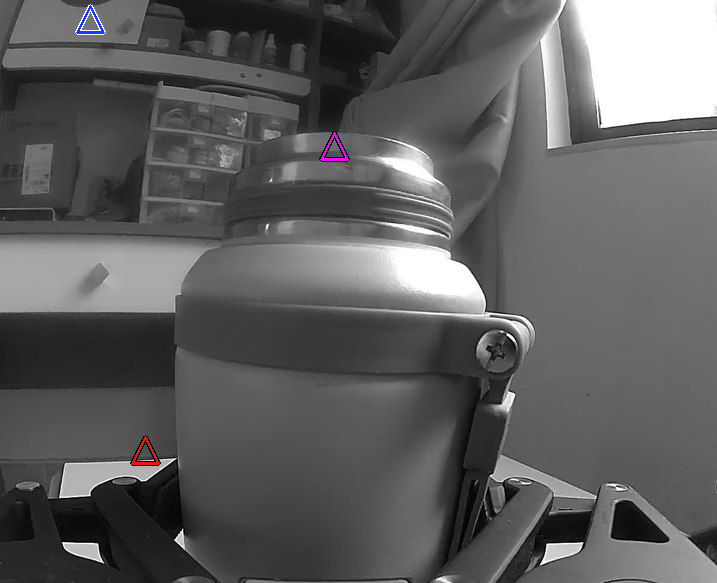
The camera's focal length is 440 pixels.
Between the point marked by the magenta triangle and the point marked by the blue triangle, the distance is 47.7 inches.
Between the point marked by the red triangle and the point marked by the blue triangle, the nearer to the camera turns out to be the point marked by the blue triangle.
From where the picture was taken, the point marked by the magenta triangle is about 3.5 inches away.
